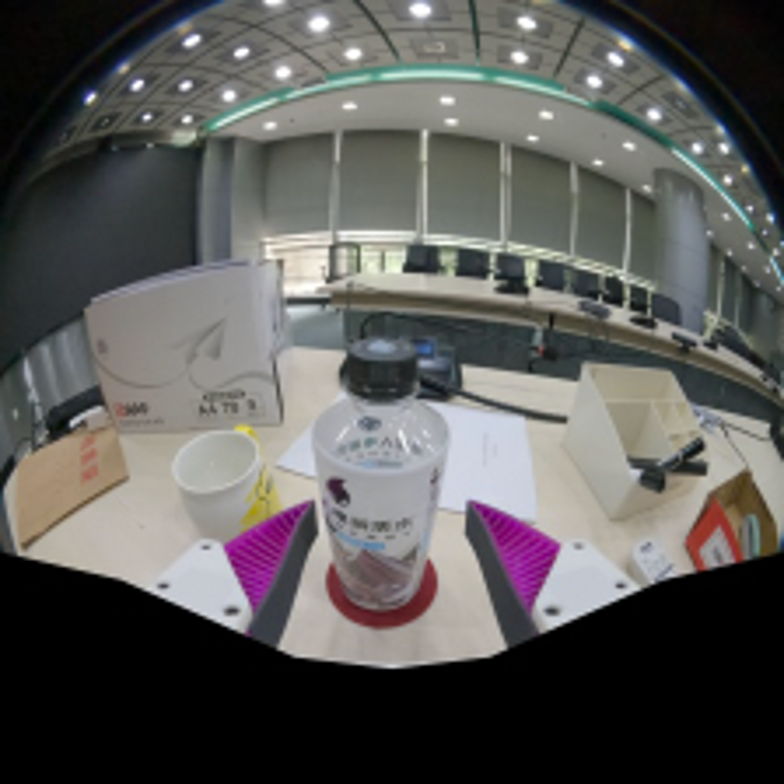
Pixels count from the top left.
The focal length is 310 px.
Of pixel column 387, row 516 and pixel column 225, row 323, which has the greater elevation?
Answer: pixel column 225, row 323
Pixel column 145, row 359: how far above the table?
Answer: 12.4 centimeters
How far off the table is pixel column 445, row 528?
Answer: 0.0 centimeters
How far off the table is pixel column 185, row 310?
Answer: 17.9 centimeters
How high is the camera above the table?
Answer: 23.5 centimeters
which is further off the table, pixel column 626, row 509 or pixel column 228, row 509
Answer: pixel column 228, row 509
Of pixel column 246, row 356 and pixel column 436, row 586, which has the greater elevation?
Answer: pixel column 246, row 356
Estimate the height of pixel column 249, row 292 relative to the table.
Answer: 18.9 centimeters
